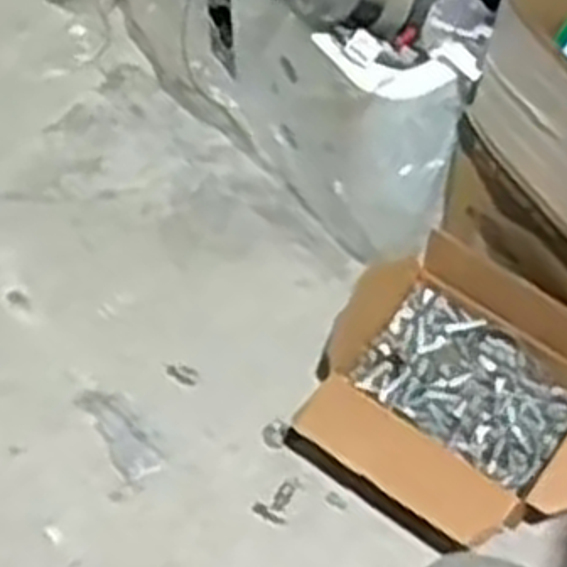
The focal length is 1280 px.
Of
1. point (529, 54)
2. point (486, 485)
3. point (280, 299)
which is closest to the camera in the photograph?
point (529, 54)

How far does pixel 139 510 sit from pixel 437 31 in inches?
15.34

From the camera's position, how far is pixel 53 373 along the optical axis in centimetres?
96.6

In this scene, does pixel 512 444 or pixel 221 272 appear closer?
pixel 512 444

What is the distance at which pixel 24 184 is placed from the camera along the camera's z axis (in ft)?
3.486

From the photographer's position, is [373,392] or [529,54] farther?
[373,392]

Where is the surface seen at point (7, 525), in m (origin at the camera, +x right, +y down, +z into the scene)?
(-0.185, 0.162, 0.902)

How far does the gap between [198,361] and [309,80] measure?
22.5 centimetres

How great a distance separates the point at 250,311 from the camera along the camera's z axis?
994 millimetres

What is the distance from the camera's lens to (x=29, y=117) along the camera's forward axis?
3.596ft

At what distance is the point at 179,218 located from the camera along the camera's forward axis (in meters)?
1.046

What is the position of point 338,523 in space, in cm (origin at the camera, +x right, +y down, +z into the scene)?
(3.9, 16.5, 90.2)

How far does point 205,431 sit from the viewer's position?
94.1cm

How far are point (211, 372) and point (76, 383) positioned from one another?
3.86 inches

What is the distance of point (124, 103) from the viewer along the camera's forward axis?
1110 millimetres

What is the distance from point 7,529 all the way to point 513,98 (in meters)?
0.447

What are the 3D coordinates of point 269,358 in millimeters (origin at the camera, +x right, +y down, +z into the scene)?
(-10, 55, 967)

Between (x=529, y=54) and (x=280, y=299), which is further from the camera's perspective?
(x=280, y=299)

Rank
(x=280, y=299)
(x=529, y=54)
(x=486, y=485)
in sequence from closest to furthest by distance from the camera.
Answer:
(x=529, y=54)
(x=486, y=485)
(x=280, y=299)

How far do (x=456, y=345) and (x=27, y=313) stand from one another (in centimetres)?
32.5

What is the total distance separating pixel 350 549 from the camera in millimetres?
891

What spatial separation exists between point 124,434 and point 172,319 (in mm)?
100

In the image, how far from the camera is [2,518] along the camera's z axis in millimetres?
905
